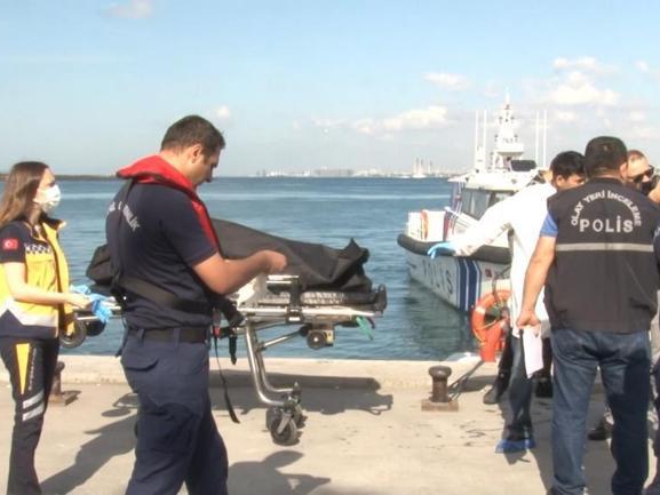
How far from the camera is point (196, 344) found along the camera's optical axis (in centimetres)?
349

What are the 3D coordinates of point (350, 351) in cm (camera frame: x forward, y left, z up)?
(1550, -35, -176)

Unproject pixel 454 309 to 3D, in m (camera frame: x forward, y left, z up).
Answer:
(20.28, -2.74, -1.36)

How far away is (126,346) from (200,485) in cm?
67

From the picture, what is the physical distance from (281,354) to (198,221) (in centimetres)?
1000

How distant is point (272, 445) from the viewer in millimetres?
5652

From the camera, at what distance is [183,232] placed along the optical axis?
3308 millimetres

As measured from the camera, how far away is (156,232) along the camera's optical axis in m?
3.33

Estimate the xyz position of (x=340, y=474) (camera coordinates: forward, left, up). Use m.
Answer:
(5.11, -0.06, -1.27)

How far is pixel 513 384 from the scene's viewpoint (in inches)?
217

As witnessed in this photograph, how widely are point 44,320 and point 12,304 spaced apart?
176mm

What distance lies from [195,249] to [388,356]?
500 inches

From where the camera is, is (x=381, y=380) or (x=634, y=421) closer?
(x=634, y=421)

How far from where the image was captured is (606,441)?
5847 mm

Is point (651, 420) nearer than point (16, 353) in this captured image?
No

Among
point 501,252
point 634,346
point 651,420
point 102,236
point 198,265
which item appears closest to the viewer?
point 198,265

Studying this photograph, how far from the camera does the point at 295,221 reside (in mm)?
55931

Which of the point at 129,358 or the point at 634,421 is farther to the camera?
the point at 634,421

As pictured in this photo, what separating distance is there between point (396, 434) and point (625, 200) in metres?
2.34

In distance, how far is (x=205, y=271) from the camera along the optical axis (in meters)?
3.34

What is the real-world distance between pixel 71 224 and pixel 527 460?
154 ft

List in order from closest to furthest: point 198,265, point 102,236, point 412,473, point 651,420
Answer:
point 198,265 → point 412,473 → point 651,420 → point 102,236

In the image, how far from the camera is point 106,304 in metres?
5.24
